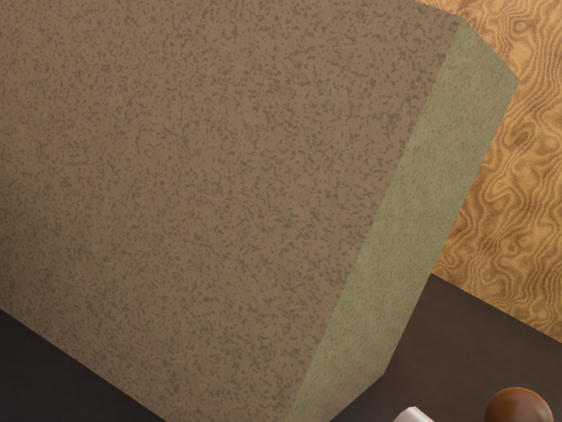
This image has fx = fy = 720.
The real-world distance between pixel column 39, row 57 and the ball @ column 518, row 420 is approximately fourteen inches.
The distance between the lens and the ball @ column 518, row 420 is seventeen inches.
The z-distance from the camera to pixel column 77, row 216 is fourteen inches.
Seen from the camera, pixel column 515, row 28 lies at a depth of thirty-three inches.
When pixel column 39, row 57 and pixel column 343, row 407 are compared by camera distance, the farther is pixel column 343, row 407.
The distance from pixel column 473, row 20 to pixel column 343, row 407 is twenty-three inches.
